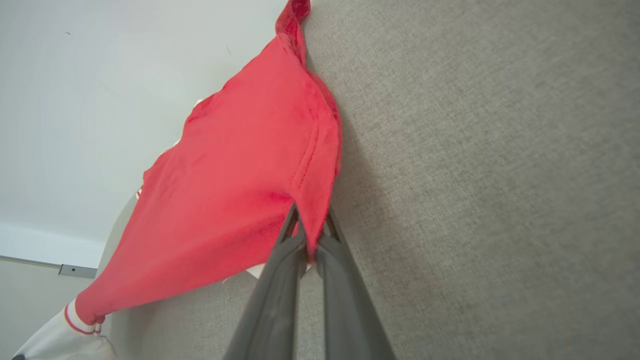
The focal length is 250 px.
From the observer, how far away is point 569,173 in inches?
3.73

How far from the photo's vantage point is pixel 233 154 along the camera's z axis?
0.220 metres

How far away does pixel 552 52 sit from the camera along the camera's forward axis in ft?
0.364

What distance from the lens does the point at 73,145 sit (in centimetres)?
65.4

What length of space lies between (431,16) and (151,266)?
28.8 centimetres

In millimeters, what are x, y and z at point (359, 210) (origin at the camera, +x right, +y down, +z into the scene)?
(23, 7, 145)

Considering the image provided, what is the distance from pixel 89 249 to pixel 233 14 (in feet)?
4.007

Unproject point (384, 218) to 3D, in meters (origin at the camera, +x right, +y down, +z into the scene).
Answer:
(0.035, 0.011, 0.135)

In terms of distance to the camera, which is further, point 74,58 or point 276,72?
point 74,58

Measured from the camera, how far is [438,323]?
10.9 cm

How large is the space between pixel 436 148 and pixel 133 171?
904 mm

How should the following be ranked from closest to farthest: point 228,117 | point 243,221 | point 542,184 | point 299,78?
1. point 542,184
2. point 243,221
3. point 299,78
4. point 228,117

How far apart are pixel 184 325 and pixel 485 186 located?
25.3 cm

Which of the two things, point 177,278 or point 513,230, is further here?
point 177,278

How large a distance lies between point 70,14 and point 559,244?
2.480ft

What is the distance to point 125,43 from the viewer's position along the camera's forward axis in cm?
48.3

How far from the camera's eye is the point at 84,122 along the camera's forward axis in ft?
1.990

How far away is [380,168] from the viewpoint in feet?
0.479

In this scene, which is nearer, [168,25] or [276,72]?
[276,72]

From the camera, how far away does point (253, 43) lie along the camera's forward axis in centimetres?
52.0

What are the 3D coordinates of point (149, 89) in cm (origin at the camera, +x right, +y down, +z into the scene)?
(-40.5, -26.0, 56.5)

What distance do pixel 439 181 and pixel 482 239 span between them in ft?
0.110

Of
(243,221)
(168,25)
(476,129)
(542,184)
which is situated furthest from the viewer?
(168,25)
